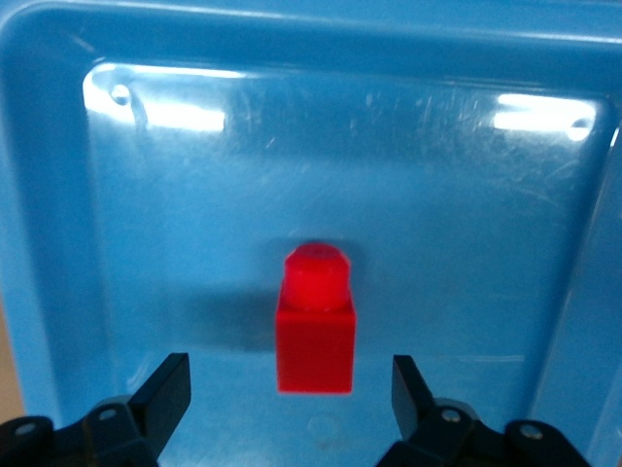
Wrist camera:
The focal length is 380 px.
Which way does the blue tray at (146, 243) travel if it's shoved inward, toward the photo's middle, right or left?
[A] right
[B] left
Answer: A
Turn this picture through a half turn: is the blue tray at (146, 243) then on the left or right of it?
[A] right
[B] left
Answer: A
